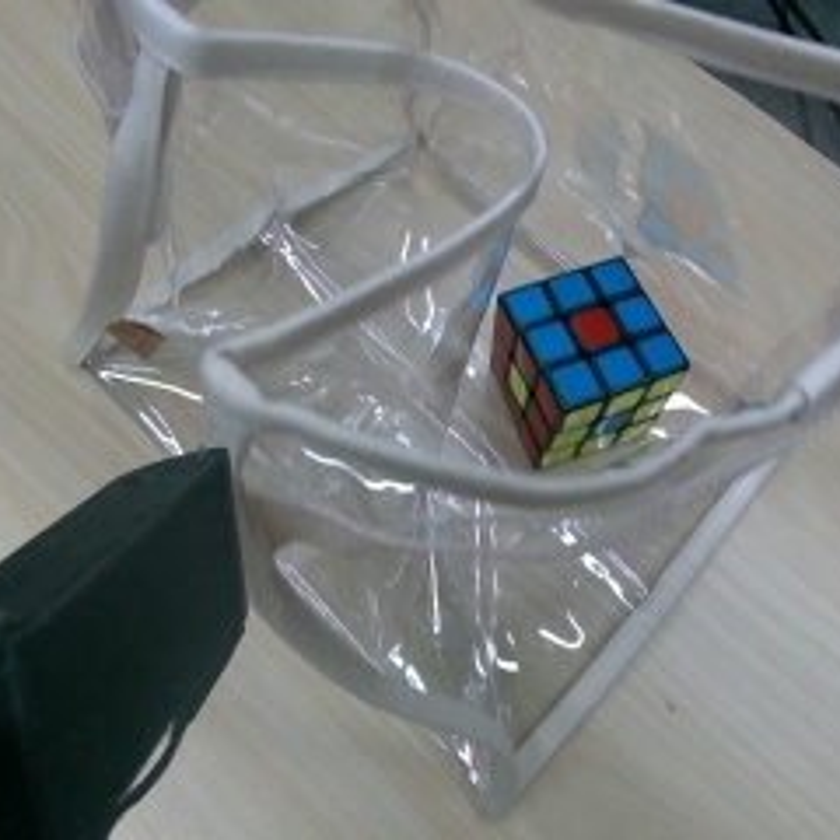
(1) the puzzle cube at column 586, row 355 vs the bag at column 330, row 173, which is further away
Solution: The bag
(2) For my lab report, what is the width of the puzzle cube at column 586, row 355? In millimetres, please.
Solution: Approximately 71 millimeters
